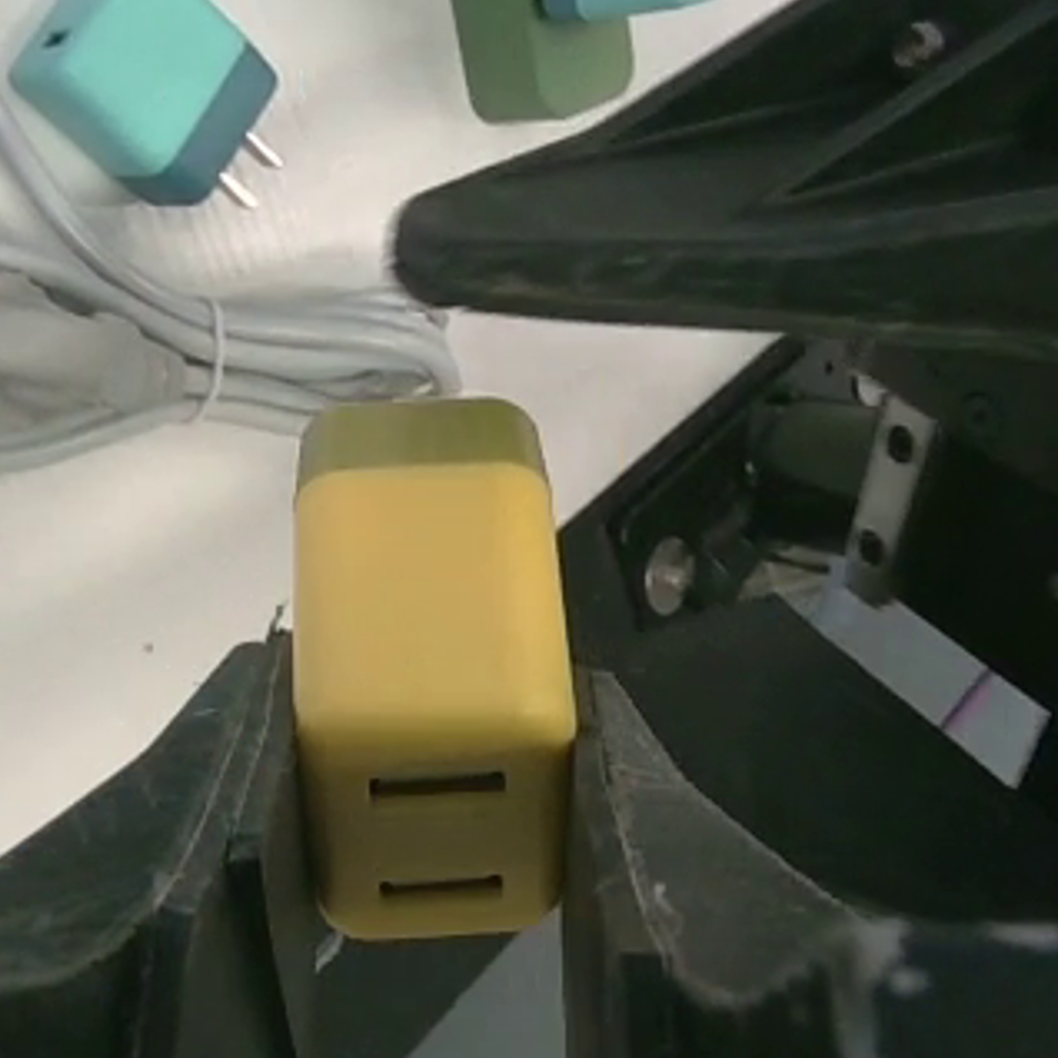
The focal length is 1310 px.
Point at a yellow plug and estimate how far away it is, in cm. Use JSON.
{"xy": [430, 610], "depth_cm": 12.2}
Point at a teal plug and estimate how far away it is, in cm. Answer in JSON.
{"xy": [134, 68], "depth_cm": 28.2}
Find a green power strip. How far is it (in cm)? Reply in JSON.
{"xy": [533, 68], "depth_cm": 37.0}
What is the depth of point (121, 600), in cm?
33.5
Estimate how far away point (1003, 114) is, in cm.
14.6
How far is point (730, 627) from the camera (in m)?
0.215
